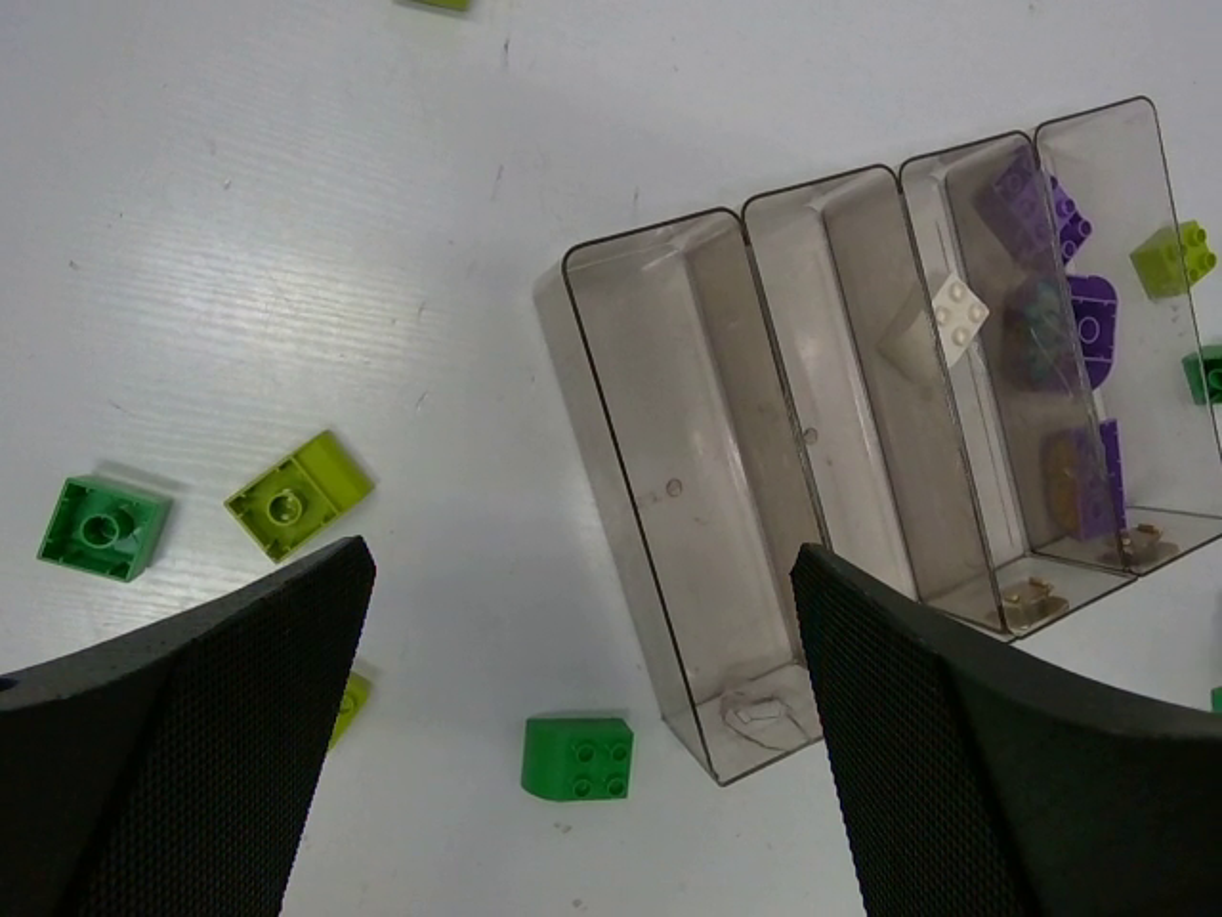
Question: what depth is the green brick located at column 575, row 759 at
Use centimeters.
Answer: The depth is 33.3 cm.

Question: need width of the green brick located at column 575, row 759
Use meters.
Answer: Probably around 0.049 m.

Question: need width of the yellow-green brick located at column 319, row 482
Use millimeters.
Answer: Around 32 mm across.

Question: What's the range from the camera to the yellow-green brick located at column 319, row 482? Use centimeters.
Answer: It's 29.9 cm away.

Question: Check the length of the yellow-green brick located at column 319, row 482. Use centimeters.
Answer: Around 4.9 cm, longest side.

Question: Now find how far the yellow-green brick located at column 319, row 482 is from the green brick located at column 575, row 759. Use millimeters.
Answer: It's about 164 mm.

